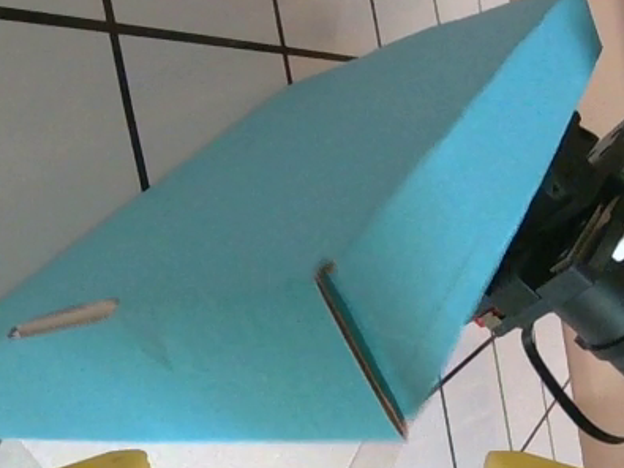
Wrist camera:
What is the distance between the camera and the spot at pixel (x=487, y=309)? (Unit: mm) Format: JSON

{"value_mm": 253}

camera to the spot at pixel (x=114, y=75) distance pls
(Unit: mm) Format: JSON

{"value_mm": 215}

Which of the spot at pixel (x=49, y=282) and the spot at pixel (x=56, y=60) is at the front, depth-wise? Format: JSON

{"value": "spot at pixel (x=49, y=282)"}

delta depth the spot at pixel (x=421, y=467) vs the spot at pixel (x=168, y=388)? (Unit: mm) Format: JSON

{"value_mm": 245}

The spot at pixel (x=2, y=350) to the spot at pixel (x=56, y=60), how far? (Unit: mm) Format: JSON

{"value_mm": 102}

